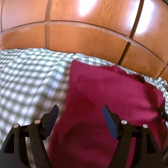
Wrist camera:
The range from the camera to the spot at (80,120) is 136 millimetres.
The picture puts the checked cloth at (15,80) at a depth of 193 millimetres.
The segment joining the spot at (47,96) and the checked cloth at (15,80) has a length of 147 millimetres.
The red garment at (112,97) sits 181 millimetres from the camera.
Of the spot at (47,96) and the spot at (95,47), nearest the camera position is the spot at (47,96).
